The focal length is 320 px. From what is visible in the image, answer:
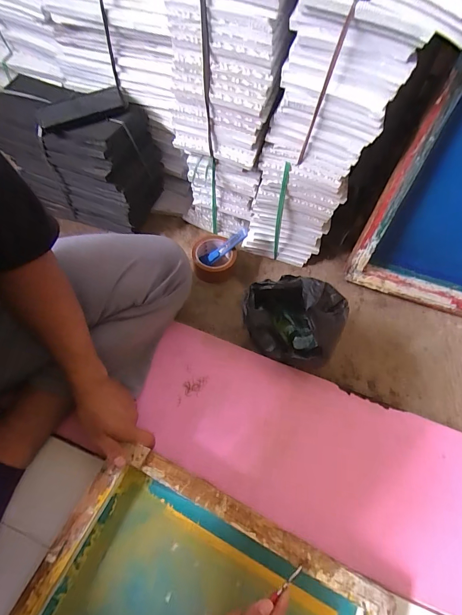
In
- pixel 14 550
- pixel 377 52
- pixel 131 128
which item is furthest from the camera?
pixel 131 128

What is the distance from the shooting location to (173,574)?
0.477m

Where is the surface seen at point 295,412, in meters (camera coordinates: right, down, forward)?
(0.120, 0.193, 0.593)

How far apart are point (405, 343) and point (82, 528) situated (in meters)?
0.661

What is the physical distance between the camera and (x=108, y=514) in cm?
50.4

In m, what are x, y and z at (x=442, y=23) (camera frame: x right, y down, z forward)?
(0.226, -0.303, 0.343)

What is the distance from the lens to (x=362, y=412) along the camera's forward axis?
0.590 m

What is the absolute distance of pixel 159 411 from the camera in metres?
0.573

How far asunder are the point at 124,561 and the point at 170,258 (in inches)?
18.66

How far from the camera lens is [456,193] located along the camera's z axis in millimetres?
586

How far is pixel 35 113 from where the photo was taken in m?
0.585

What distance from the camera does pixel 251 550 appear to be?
1.595 feet

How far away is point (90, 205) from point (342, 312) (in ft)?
1.865

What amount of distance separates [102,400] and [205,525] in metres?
0.253

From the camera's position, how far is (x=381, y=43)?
389mm

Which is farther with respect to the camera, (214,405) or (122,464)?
(214,405)

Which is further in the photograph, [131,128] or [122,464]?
[131,128]

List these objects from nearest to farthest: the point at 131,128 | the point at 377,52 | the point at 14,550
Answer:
the point at 377,52, the point at 14,550, the point at 131,128

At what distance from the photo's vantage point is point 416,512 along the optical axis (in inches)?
20.68

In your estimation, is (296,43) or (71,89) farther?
(71,89)

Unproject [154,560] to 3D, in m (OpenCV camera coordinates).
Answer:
(-0.116, 0.382, 0.484)

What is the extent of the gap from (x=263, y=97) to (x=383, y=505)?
675mm

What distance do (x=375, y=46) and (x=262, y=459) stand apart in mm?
619
